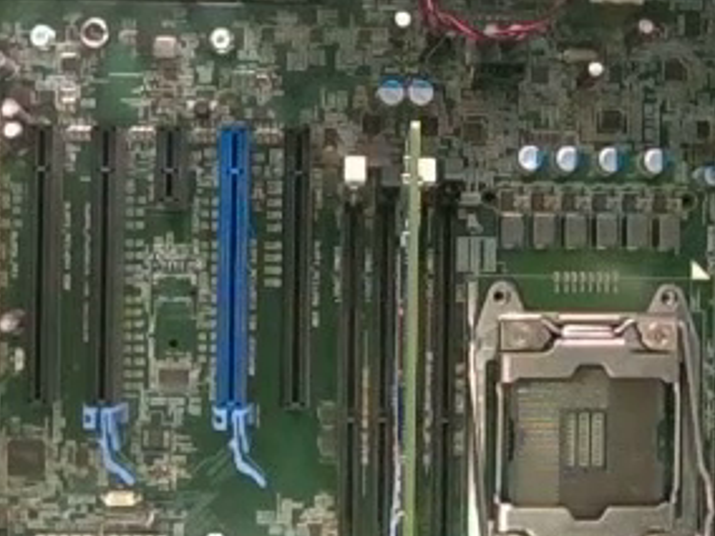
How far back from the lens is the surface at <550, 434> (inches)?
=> approx. 12.8in
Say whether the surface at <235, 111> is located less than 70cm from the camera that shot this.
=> yep
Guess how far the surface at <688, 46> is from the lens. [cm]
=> approx. 33.2cm
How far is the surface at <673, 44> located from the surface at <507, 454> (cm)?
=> approx. 14.7cm
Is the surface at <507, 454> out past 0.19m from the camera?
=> yep
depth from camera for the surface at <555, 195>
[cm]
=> approx. 32.8cm
